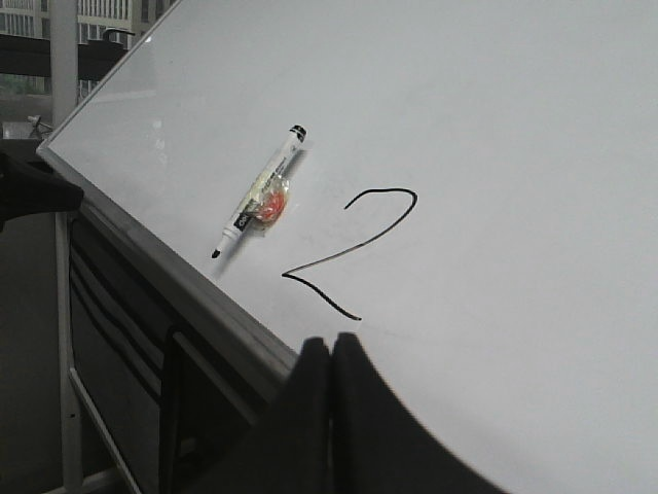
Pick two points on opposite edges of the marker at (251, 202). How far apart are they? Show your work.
Actual span ≈ 13.5 cm
Edge pixels: (214, 258), (301, 128)
Apparent span = sqrt((301 - 214)^2 + (258 - 128)^2) = 156 px
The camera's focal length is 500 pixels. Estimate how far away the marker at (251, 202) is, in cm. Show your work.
Depth = focal length * actual span / apparent span = 500 * 13.5 / 156 = 43.3 cm
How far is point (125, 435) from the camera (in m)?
0.744
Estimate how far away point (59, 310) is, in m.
0.929
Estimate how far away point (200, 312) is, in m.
0.420
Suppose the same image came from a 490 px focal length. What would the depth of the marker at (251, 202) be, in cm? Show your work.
Depth = focal length * actual span / apparent span = 490 * 13.5 / 156 = 42.4 cm
